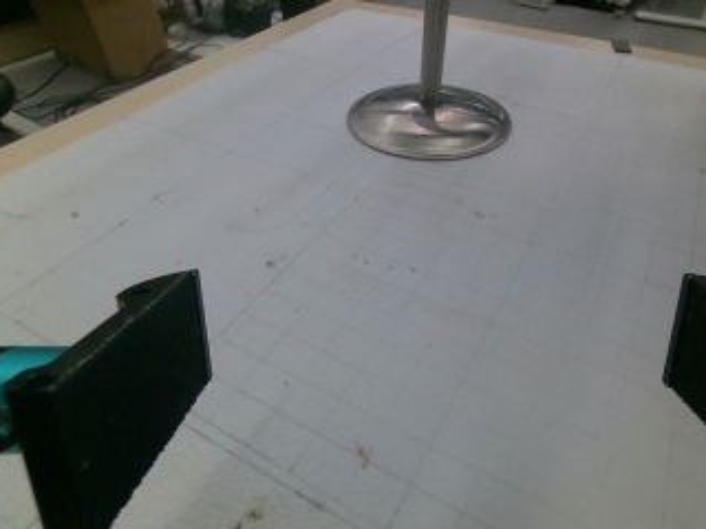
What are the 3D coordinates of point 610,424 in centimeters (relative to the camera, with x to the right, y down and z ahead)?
(12.0, 7.4, 21.3)

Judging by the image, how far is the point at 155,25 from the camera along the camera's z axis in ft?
7.109

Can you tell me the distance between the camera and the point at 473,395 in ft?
0.749

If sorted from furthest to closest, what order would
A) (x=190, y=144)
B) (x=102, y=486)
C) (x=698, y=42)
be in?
(x=698, y=42) > (x=190, y=144) > (x=102, y=486)

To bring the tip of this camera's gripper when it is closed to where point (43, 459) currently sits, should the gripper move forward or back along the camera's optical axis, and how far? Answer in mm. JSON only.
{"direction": "back", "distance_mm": 55}

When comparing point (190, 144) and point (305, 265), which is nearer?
point (305, 265)

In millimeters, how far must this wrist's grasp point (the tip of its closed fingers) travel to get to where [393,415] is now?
128

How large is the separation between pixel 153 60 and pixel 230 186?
86.57 inches

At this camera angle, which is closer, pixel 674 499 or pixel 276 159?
pixel 674 499

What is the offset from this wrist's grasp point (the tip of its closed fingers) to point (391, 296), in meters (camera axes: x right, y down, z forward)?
(0.005, 0.011, 0.167)

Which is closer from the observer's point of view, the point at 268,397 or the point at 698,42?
the point at 268,397

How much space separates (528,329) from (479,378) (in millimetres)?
44

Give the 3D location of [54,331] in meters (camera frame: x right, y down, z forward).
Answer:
(-0.162, 0.037, 0.272)

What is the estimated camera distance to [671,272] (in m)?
0.283

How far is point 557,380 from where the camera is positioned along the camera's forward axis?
0.760ft

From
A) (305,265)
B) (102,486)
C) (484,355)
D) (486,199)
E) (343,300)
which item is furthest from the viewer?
(486,199)

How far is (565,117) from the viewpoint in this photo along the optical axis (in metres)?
0.437

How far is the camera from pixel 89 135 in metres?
0.442

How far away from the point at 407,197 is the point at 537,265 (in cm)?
10.9

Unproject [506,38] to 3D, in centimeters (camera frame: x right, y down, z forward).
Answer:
(19.9, -29.3, 60.4)

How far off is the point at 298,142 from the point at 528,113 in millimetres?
219

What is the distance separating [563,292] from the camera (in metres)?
0.275

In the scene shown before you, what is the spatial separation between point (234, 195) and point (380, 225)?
114 millimetres

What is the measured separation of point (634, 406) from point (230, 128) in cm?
38.2

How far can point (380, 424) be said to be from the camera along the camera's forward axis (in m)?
0.220

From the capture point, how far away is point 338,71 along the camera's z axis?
0.533 metres

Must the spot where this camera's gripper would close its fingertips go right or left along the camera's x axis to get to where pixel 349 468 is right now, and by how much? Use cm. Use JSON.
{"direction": "left", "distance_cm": 1.9}
